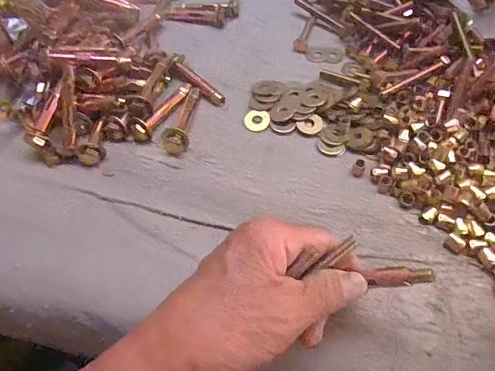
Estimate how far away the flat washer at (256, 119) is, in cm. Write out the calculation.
Endpoints: (243, 121), (270, 121)
True size: about 2.2 cm
Size in the image = 270 - 243 = 27 px
Focal length: about 420 px
Distance from the camera = focal length * true size / size in the image = 420 * 2.2 / 27 = 34.2 cm
